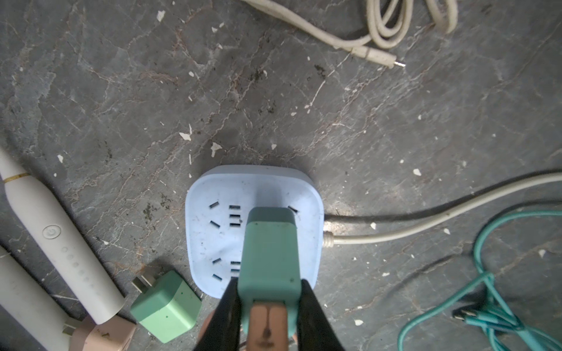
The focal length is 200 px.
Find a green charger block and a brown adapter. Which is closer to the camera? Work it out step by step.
Green charger block: pixel (166, 306), depth ≈ 16.2 cm
Brown adapter: pixel (108, 337), depth ≈ 18.4 cm
Depths: 16.2 < 18.4
Closer: green charger block
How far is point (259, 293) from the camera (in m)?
0.081
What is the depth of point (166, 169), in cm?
16.0
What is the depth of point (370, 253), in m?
0.169
